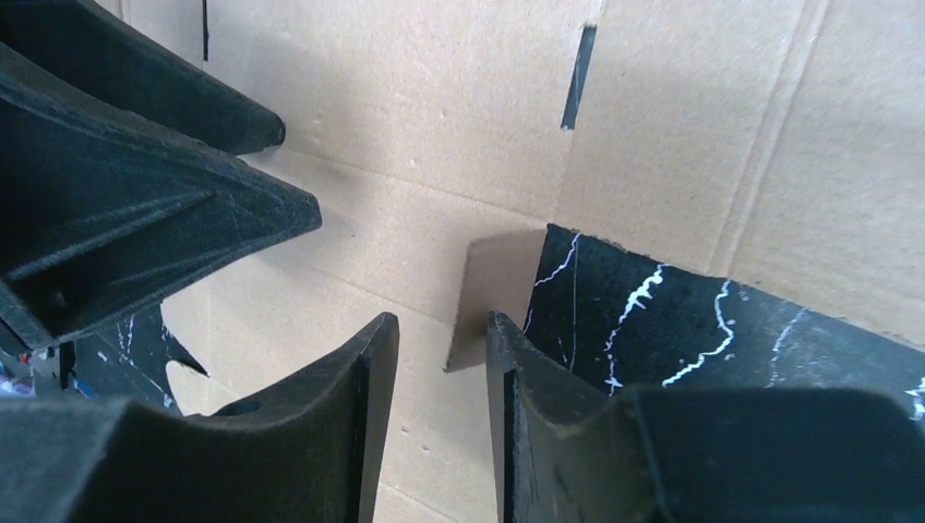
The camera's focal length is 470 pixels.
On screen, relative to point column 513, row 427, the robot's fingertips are higher.
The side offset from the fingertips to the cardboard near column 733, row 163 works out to 0.08 metres to the right.
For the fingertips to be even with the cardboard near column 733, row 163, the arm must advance 0.02 metres.
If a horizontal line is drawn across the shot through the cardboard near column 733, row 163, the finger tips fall below it.
